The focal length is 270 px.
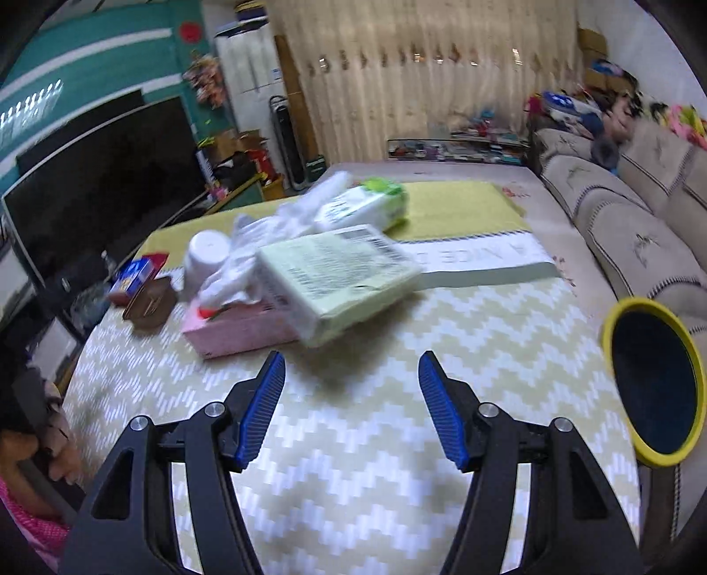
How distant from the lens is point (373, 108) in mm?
2248

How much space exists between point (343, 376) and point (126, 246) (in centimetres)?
174.7

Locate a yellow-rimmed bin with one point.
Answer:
(654, 385)

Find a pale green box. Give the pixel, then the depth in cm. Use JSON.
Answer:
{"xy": [336, 283], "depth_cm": 16.8}

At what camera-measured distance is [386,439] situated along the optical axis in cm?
15.1

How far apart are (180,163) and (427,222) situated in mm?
1972

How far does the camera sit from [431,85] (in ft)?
6.47

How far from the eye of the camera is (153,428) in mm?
60

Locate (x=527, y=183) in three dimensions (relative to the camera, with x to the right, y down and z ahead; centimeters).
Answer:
(128.0, -76.5, 155.3)

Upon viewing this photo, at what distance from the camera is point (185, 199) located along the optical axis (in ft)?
5.36

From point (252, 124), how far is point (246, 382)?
2631 mm

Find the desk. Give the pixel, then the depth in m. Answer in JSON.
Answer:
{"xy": [397, 442], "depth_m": 0.148}

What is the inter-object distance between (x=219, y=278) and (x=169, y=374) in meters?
0.12

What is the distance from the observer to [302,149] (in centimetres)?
232.3

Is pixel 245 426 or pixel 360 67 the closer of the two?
pixel 245 426

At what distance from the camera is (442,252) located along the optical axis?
0.27 meters

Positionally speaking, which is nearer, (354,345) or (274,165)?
(354,345)

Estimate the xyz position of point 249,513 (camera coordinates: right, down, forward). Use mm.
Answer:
(-64, 142, 120)

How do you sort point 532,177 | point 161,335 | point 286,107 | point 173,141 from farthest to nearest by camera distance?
point 286,107 → point 532,177 → point 173,141 → point 161,335

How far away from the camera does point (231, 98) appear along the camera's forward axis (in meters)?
1.83
